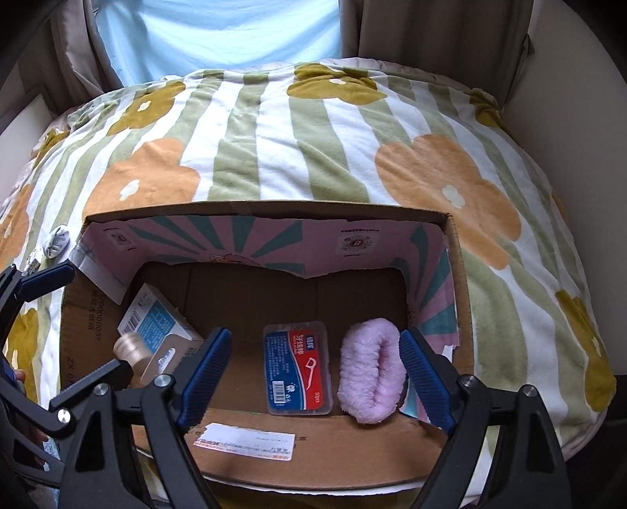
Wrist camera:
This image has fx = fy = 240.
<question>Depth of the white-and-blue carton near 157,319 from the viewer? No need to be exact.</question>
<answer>Maybe 0.19 m.</answer>
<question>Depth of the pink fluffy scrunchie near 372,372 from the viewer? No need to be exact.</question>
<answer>Maybe 0.16 m.</answer>
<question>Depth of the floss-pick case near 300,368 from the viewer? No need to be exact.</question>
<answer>Maybe 0.18 m.</answer>
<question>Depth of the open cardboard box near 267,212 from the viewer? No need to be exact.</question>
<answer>Maybe 0.15 m.</answer>
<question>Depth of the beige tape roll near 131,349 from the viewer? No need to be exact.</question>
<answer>Maybe 0.16 m.</answer>
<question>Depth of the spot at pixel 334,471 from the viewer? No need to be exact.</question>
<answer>Maybe 0.10 m.</answer>
